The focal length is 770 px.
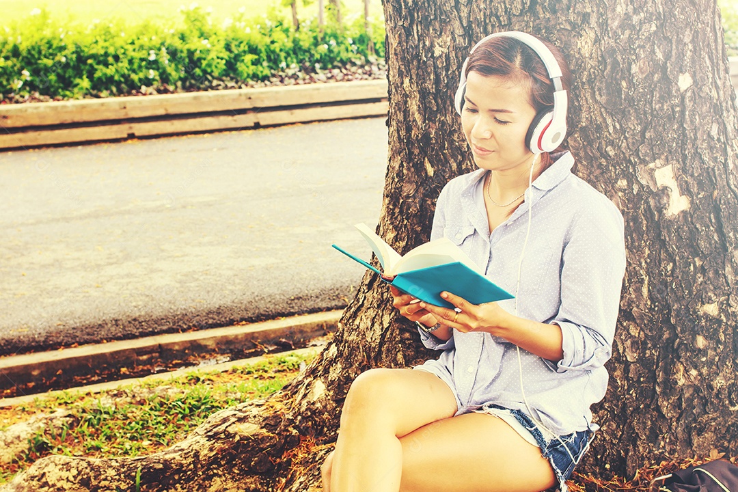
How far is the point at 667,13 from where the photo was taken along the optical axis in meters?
2.57

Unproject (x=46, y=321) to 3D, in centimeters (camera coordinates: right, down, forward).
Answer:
(-222, 52, 528)

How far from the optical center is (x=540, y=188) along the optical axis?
2340 millimetres

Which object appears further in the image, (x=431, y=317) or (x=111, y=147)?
(x=111, y=147)

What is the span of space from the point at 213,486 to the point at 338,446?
49.2 inches

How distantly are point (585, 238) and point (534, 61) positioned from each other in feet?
1.76

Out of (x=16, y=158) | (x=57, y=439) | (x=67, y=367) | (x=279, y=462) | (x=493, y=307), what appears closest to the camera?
(x=493, y=307)

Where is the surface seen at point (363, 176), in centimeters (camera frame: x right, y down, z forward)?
(-6, -78, 866)

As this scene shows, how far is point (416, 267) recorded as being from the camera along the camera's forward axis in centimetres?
213

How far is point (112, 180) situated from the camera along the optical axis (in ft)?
28.1

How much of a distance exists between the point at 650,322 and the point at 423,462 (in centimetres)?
105

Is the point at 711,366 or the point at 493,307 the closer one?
the point at 493,307

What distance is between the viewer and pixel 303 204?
774cm

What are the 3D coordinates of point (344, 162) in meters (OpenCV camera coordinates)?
(-0.30, -0.99, 9.12)

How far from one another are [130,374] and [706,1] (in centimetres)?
378

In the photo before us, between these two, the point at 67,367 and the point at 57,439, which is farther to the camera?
the point at 67,367

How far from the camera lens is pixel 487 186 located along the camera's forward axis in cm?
256

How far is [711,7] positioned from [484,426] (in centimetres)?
165

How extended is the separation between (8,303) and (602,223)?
474 cm

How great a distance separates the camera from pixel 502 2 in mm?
2686

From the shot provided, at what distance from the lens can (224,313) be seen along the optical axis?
17.6 ft

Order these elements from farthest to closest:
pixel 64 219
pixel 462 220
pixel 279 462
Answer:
pixel 64 219 > pixel 279 462 > pixel 462 220

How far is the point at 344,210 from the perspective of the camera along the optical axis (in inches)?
295
